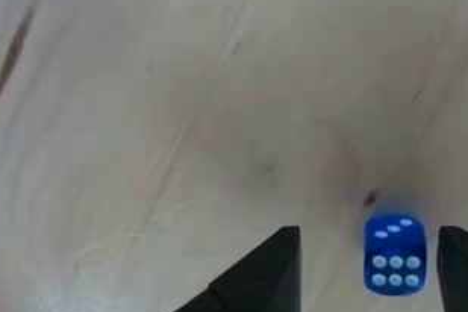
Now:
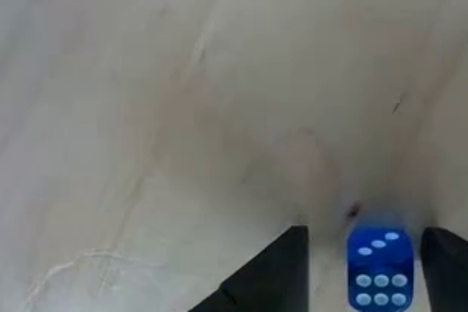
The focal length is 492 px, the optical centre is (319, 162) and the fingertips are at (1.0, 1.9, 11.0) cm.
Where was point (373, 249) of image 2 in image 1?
[389, 233]
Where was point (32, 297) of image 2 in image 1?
[62, 277]
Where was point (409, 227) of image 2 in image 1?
[422, 216]
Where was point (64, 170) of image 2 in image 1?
[99, 156]
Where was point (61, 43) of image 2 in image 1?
[103, 36]
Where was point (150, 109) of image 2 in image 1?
[182, 100]
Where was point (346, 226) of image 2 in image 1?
[363, 211]
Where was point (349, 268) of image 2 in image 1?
[365, 251]
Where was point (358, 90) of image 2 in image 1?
[377, 85]
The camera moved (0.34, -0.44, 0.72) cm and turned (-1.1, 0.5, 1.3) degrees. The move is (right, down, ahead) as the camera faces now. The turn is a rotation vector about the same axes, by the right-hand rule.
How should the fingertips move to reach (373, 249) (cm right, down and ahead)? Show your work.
Same point in image 1: (389, 233)
Lens distortion: small
Without the rotation = (389, 233) rotated by (1.1, -0.5, -1.3) degrees = (386, 222)
Shift in y = 222 - 249 = -27 px
Pixels from centre = 222 - 162 = 60 px
Depth = (focal length · move down - pixels from centre · move ahead) / shift = (492 · (-0.44) - 60 · 0.72) / (-27) = (-216.48 - 43.2) / (-27) = -259.68 / (-27) = 9.6 cm
Right of the camera = (x - centre x) · depth / focal length = (373 - 319) · 9.6 / 492 = 1.1 cm
Down from the camera = (y - centre y) · depth / focal length = (249 - 162) · 9.6 / 492 = 1.7 cm
Offset = (right, down, depth) - fingertips = (1.1, 1.7, 9.6) - (1.0, 1.9, 11.0) = (0.1, -0.2, -1.4) cm
Is that point where the fingertips would close? yes
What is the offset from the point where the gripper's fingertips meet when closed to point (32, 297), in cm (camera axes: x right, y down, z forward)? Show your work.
Same point in image 1: (62, 277)
Lens distortion: small
Without the rotation = (62, 277) rotated by (1.1, -0.5, -1.3) degrees = (60, 273)
Shift in x = 60 - 32 = 28 px
Pixels from centre = 60 - 319 = -259 px
Depth = (focal length · move right - pixels from centre · move ahead) / shift = (492 · 0.34 - (-259) · 0.72) / 28 = (167.28 - (-186.48)) / 28 = 353.76 / 28 = 12.6 cm
Right of the camera = (x - centre x) · depth / focal length = (32 - 319) · 12.6 / 492 = -7.3 cm
Down from the camera = (y - centre y) · depth / focal length = (297 - 162) · 12.6 / 492 = 3.5 cm
Offset = (right, down, depth) - fingertips = (-7.3, 3.5, 12.6) - (1.0, 1.9, 11.0) = (-8.3, 1.6, 1.6) cm
Is that point where the fingertips would close? no
